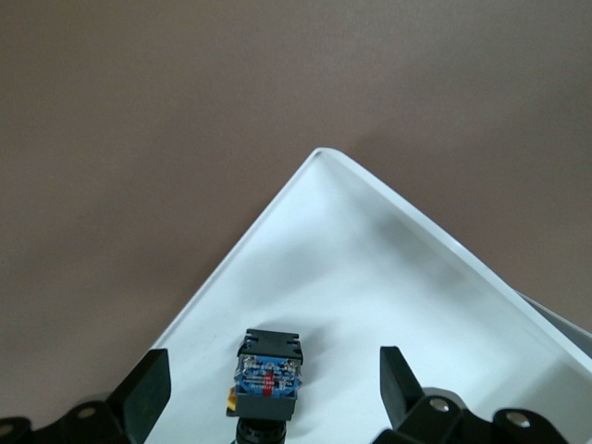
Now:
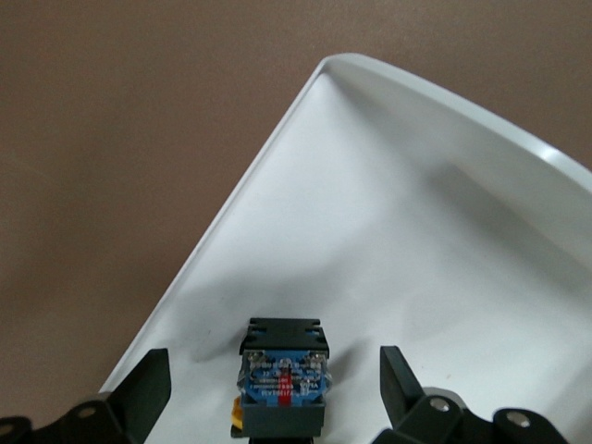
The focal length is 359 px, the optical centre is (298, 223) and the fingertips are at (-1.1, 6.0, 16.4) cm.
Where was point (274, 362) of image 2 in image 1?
[262, 364]
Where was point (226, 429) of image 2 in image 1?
[222, 409]
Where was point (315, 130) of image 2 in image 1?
[307, 194]
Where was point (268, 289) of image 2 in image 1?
[262, 307]
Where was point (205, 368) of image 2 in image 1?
[210, 363]
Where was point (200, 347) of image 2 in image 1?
[207, 347]
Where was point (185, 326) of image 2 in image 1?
[197, 330]
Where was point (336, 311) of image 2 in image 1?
[310, 328]
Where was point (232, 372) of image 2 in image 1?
[230, 368]
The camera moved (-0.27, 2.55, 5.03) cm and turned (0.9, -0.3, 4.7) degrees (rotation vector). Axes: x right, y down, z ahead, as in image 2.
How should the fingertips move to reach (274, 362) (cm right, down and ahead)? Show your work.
Same point in image 1: (262, 364)
Lens distortion: small
With the camera's turn undone = (262, 364) rotated by (-0.9, 0.3, -4.7) degrees = (276, 373)
Shift in y = 373 − 362 = 11 px
Pixels from centre = 373 − 223 = 150 px
Depth = (focal length × move down − pixels from centre × move ahead) ÷ shift = (359 × 2.55 − 150 × 5.03) ÷ 11 = (915.45 − 754.5) ÷ 11 = 160.95 ÷ 11 = 14.6 cm
Right of the camera = (x − centre x) × depth ÷ focal length = (274 − 298) × 14.6 ÷ 359 = -1.0 cm
Down from the camera = (y − centre y) × depth ÷ focal length = (362 − 223) × 14.6 ÷ 359 = 5.7 cm
Offset = (right, down, depth) − fingertips = (-1.0, 5.7, 14.6) − (-1.1, 6.0, 16.4) = (0.1, -0.3, -1.8) cm
Between the fingers? yes
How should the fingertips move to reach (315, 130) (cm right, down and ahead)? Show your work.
Same point in image 1: (307, 194)
Lens distortion: small
With the camera's turn undone = (307, 194) rotated by (-0.9, 0.3, -4.7) degrees = (307, 199)
Shift in y = 199 − 130 = 69 px
Pixels from centre = 199 − 223 = -24 px
Depth = (focal length × move down − pixels from centre × move ahead) ÷ shift = (359 × 2.55 − (-24) × 5.03) ÷ 69 = (915.45 − (-120.72)) ÷ 69 = 1036.17 ÷ 69 = 15.0 cm
Right of the camera = (x − centre x) × depth ÷ focal length = (315 − 298) × 15.0 ÷ 359 = 0.7 cm
Down from the camera = (y − centre y) × depth ÷ focal length = (130 − 223) × 15.0 ÷ 359 = -3.9 cm
Offset = (right, down, depth) − fingertips = (0.7, -3.9, 15.0) − (-1.1, 6.0, 16.4) = (1.8, -9.9, -1.4) cm
Between the fingers? no
